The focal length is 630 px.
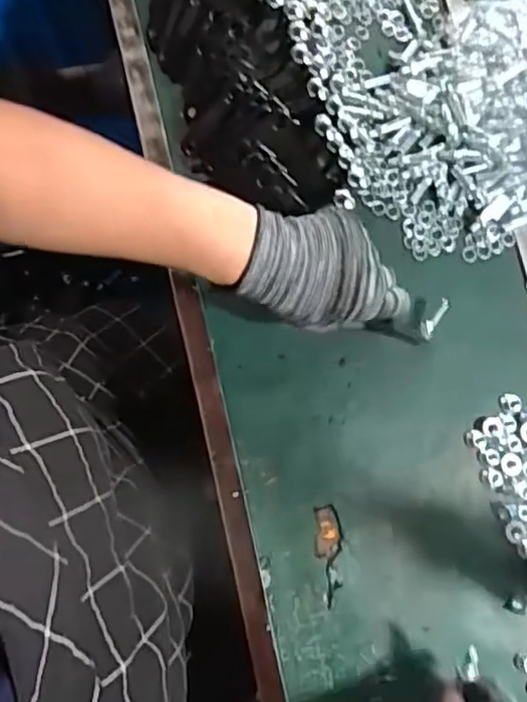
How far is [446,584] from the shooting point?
0.48m

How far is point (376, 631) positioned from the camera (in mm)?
467

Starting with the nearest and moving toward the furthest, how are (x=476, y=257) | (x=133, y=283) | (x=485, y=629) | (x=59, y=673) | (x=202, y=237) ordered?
1. (x=59, y=673)
2. (x=202, y=237)
3. (x=485, y=629)
4. (x=476, y=257)
5. (x=133, y=283)

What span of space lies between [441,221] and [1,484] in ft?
1.30

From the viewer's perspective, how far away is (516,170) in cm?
51.6

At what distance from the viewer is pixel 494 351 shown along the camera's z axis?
1.658 feet

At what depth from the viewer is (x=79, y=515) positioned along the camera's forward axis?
1.004 ft

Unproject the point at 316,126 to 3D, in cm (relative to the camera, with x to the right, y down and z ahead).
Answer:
(4.0, -16.9, 47.5)

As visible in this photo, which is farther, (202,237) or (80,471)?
(202,237)

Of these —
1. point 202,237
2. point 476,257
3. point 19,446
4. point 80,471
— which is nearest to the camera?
point 19,446

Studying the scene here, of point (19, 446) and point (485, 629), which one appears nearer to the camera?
point (19, 446)

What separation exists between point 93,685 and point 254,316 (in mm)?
301

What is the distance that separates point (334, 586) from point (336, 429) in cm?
11.8

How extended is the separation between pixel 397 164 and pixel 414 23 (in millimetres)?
135

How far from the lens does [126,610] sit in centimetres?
31.3

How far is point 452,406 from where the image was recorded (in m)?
0.50

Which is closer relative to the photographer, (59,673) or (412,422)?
(59,673)

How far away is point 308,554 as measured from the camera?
1.554ft

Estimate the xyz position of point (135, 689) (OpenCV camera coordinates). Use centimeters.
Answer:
(-6.0, 15.8, 29.1)

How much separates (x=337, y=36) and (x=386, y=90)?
6.6 cm

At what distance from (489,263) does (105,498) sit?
1.184 feet

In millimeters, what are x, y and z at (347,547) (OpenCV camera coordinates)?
(65, 150, 476)

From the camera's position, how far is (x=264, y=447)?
0.48 metres
